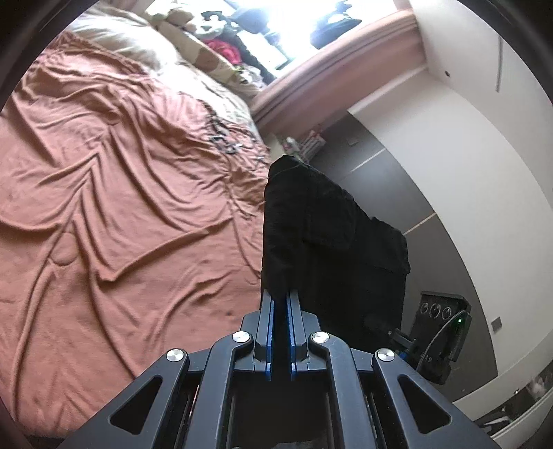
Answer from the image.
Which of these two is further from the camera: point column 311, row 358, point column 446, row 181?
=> point column 446, row 181
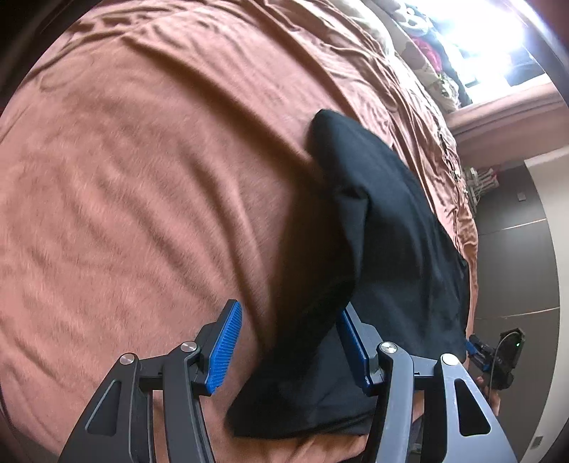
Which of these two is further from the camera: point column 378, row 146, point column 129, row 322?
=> point column 378, row 146
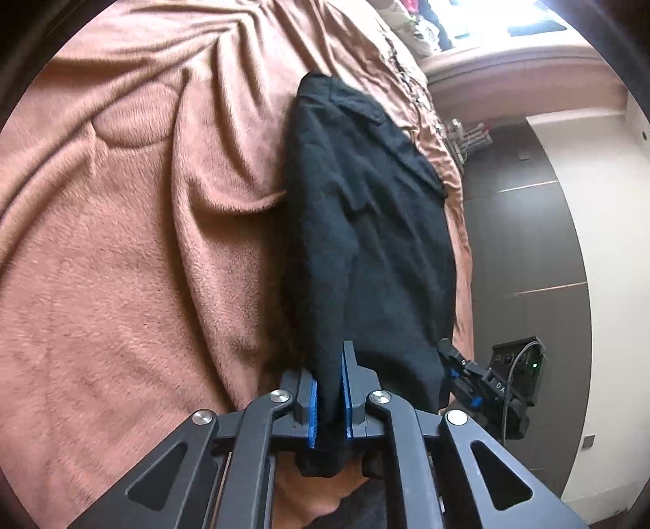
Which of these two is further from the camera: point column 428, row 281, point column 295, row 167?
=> point column 428, row 281
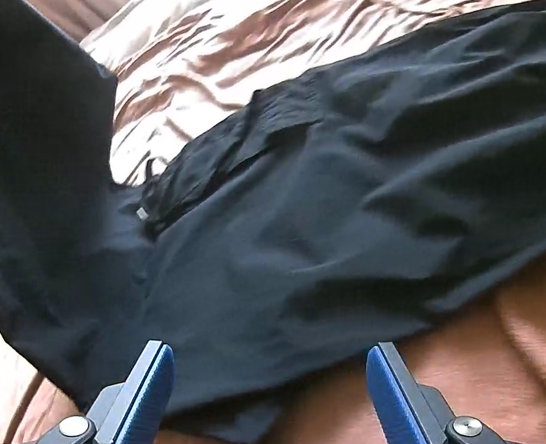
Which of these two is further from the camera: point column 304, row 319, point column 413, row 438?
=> point column 304, row 319
